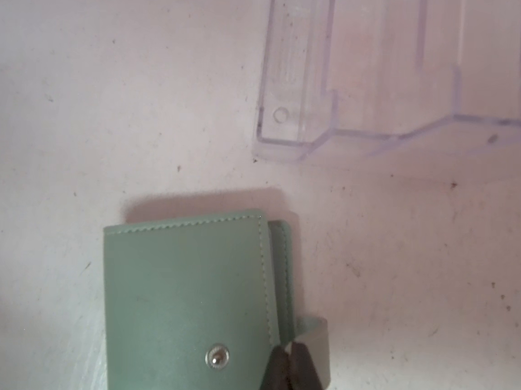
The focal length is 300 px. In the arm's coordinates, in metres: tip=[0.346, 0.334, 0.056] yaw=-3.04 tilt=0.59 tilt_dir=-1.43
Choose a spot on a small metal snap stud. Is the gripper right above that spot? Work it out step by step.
Small metal snap stud: pixel (217, 359)
Going straight down, the gripper lands at: (284, 324)
Error right in the picture ≈ -0.025 m
Error up in the picture ≈ -0.008 m
Picture right, in the arm's axes = (cos(yaw), sin(yaw)) = (cos(-3.04), sin(-3.04)) = (-0.995, -0.101)
Picture up, in the arm's axes = (-sin(yaw), cos(yaw)) = (0.101, -0.995)
Move = error right · picture right + error up · picture up = -0.025 · (-0.995, -0.101) + (-0.008) · (0.101, -0.995) = (0.024, 0.010) m
New position = tip + move = (0.346, 0.334) + (0.024, 0.010) = (0.370, 0.344) m
Length of the move = √(0.024² + 0.010²) = 0.026 m
Lined up (within 0.02 m)? 0.026 ≥ 0.02, so no
